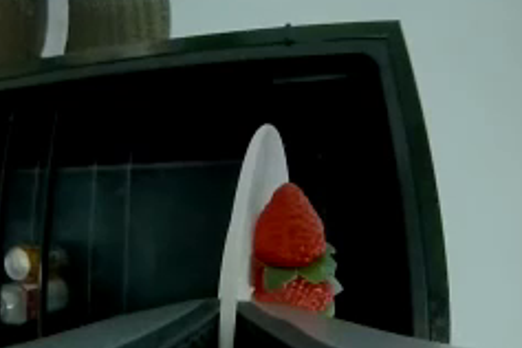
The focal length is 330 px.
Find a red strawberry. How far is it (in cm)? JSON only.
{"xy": [291, 227], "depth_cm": 13.5}
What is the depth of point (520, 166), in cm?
72.0
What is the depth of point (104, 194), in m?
0.579
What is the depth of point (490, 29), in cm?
85.4
